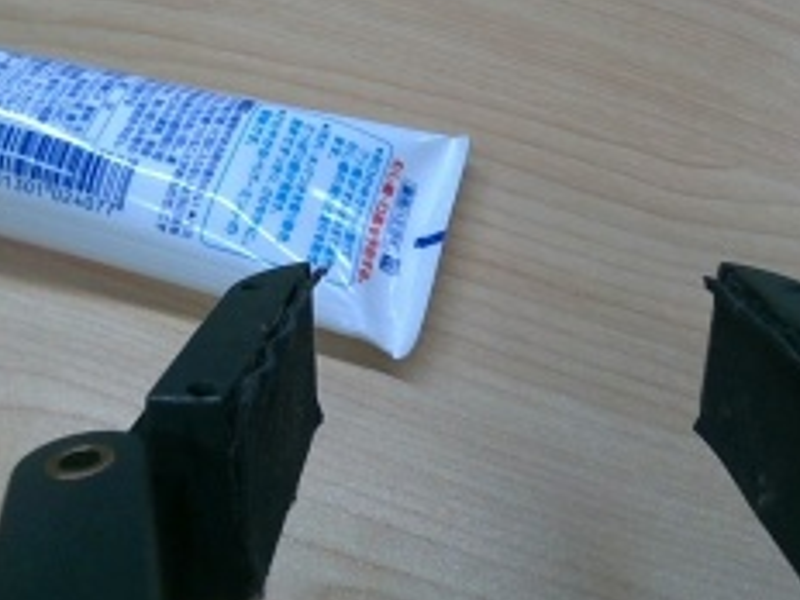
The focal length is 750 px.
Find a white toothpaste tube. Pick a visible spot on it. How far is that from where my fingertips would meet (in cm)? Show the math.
Where the fingertips would meet: pixel (506, 312), depth ~ 11.2 cm
White toothpaste tube: pixel (187, 184), depth ~ 15.2 cm
Forward = object depth - fingertip depth = 15.2 - 11.2 = 4.0 cm
Right of the fingertips ~ -6.1 cm
Down from the fingertips ~ -2.4 cm
Straight-line distance = sqrt(forward**2 + right**2 + down**2) = sqrt(4.0**2 + (-6.1)**2 + (-2.4)**2) = 7.7 cm
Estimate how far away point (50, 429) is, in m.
0.149
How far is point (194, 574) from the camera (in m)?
0.072
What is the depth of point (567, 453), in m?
0.148
